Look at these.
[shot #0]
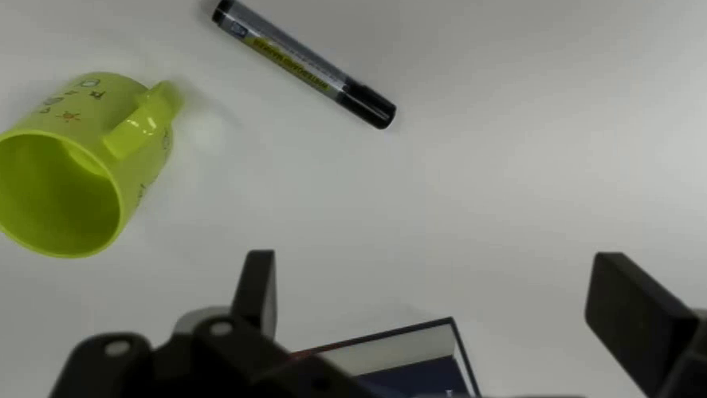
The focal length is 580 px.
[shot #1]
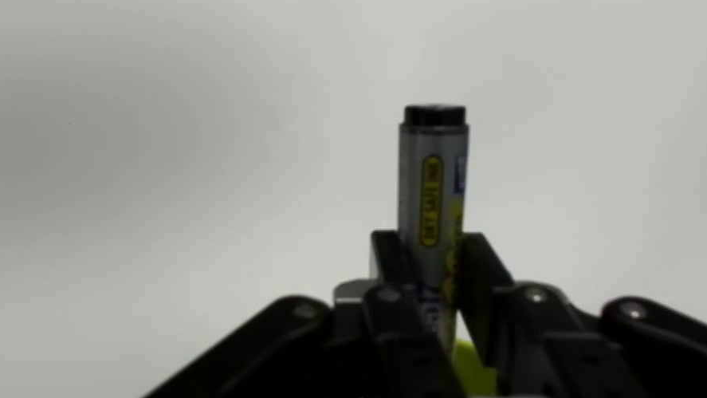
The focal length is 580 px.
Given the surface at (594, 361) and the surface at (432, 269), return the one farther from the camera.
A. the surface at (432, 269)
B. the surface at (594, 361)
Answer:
A. the surface at (432, 269)
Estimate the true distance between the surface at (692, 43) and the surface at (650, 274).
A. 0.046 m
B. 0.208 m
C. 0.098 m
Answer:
B. 0.208 m
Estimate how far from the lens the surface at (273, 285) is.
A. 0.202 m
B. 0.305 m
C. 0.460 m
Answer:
B. 0.305 m
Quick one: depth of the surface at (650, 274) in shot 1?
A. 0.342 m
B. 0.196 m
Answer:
A. 0.342 m
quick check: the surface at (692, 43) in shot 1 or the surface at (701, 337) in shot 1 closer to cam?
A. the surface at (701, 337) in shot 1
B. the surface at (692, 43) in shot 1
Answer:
A. the surface at (701, 337) in shot 1
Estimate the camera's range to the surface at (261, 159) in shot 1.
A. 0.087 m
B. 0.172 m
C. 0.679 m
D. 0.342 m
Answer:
D. 0.342 m
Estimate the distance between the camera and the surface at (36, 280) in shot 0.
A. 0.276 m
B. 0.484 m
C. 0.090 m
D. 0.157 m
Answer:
B. 0.484 m
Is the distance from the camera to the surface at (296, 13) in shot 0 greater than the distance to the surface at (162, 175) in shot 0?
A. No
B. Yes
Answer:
A. No
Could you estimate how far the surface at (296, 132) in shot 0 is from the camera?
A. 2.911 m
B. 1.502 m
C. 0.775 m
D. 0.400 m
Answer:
D. 0.400 m
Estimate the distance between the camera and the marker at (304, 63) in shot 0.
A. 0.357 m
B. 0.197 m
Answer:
A. 0.357 m
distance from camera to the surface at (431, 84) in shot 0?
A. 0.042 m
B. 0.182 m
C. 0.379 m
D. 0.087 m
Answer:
C. 0.379 m
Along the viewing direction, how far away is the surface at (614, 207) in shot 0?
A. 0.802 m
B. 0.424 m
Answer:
B. 0.424 m
